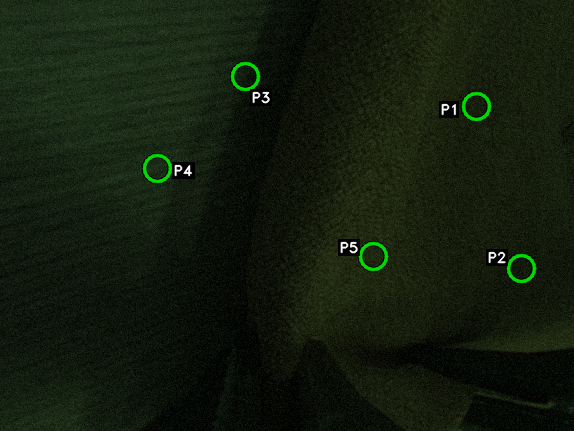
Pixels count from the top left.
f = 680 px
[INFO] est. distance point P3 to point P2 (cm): 13
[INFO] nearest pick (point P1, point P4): point P4
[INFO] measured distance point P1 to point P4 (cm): 9
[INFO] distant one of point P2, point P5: point P2
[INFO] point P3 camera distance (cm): 12
